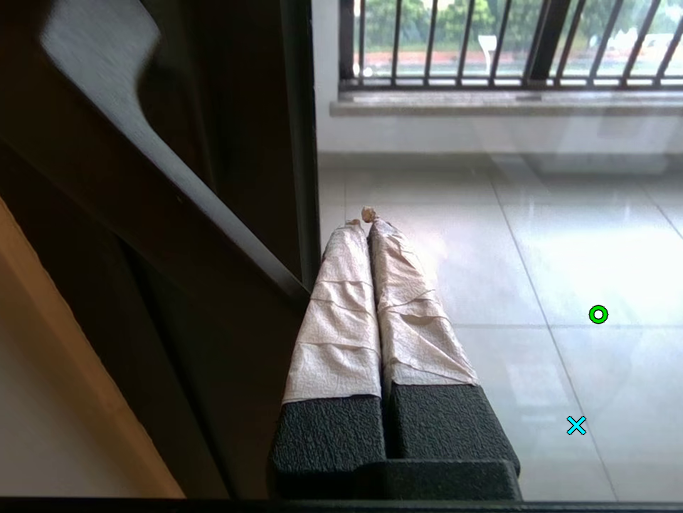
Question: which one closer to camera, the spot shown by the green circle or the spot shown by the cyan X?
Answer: spot shown by the cyan X

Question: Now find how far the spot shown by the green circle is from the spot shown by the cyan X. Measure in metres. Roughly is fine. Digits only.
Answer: 0.4

